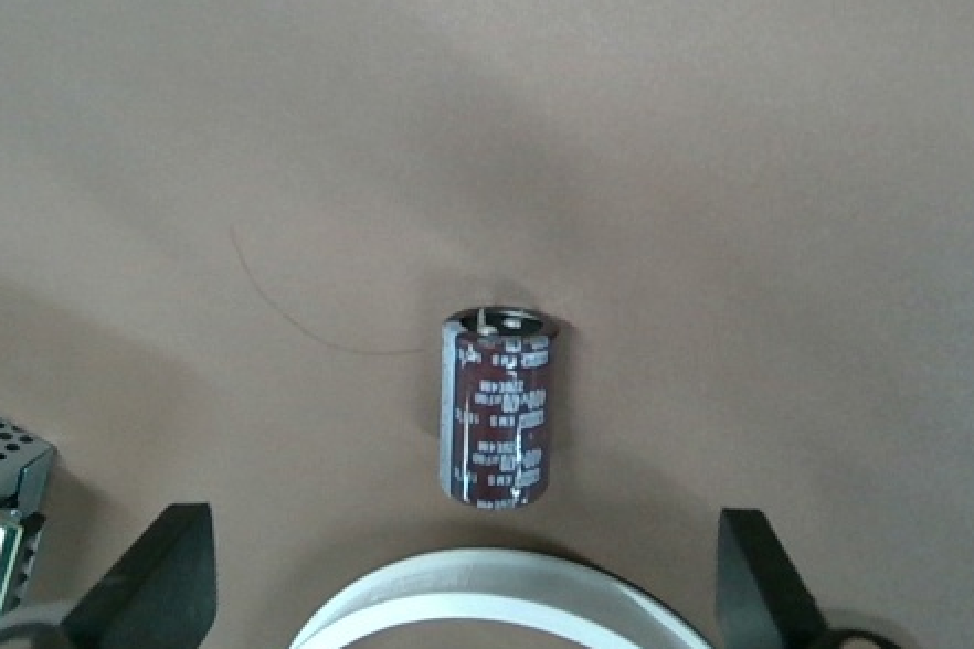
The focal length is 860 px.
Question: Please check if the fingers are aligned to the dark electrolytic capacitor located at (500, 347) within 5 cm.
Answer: Yes.

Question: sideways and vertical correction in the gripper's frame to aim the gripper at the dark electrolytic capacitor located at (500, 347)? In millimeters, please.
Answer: 6 mm right, 29 mm up.

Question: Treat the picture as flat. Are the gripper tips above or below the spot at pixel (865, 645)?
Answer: Above.

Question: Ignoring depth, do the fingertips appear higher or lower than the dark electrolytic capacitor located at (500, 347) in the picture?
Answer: Lower.

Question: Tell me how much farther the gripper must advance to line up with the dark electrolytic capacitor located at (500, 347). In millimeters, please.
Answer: 49 mm forward.

